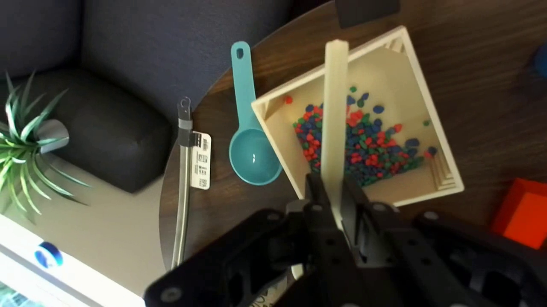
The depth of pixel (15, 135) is 99 cm.
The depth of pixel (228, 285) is 9 cm.
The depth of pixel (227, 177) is 39 cm.
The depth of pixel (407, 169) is 30 cm.
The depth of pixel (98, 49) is 117 cm.
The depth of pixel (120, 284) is 99 cm.
